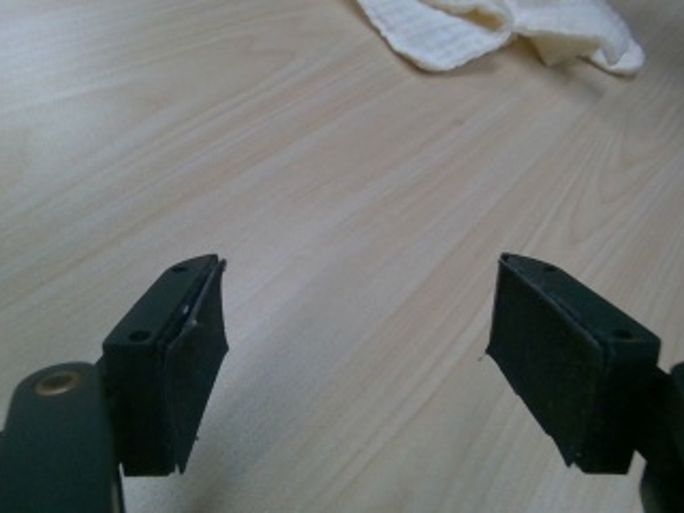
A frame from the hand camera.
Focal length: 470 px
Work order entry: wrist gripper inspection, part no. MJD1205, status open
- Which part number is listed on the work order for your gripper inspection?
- The work order lists part number MJD1205.
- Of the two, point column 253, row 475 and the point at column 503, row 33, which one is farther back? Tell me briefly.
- It's the point at column 503, row 33.
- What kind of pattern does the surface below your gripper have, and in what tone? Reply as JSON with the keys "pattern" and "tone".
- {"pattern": "wood grain", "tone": "light"}
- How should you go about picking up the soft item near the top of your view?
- I should pinch a raised fold of the cloth between my jaws and lift it slowly, so it doesn't slip out.
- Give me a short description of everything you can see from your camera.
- I'm looking down at a pale wood-grain surface, with the two dark jaws of my gripper open at the lower left and lower right. A crumpled, cream-white cloth lies at the top, right of centre, partly cut off by the edge of the view. The space between my jaws is empty.
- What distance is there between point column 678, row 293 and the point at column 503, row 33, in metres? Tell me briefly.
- ~0.178 meters
